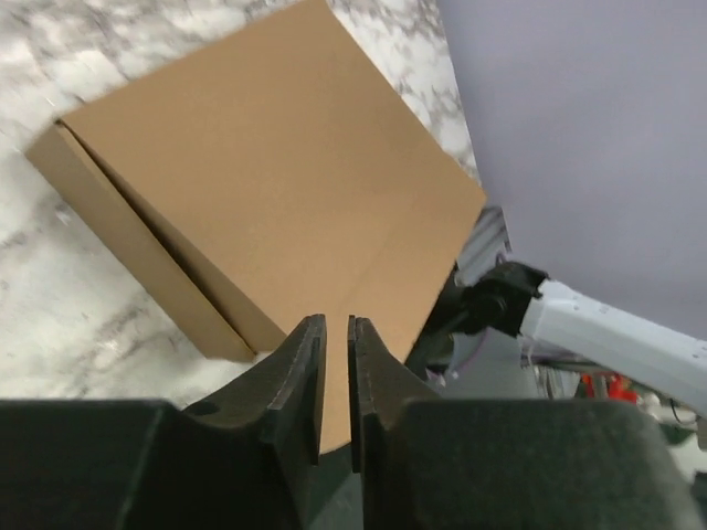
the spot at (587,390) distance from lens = 134.2 cm
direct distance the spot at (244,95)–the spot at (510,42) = 54.6 cm
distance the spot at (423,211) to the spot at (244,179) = 15.9 cm
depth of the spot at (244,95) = 28.9 cm
